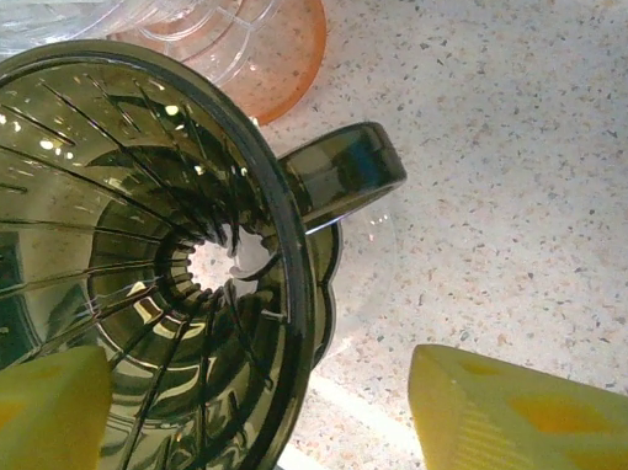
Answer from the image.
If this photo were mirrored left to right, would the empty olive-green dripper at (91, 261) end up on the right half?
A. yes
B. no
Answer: A. yes
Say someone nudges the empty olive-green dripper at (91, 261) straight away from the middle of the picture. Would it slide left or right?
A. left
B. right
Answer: A. left
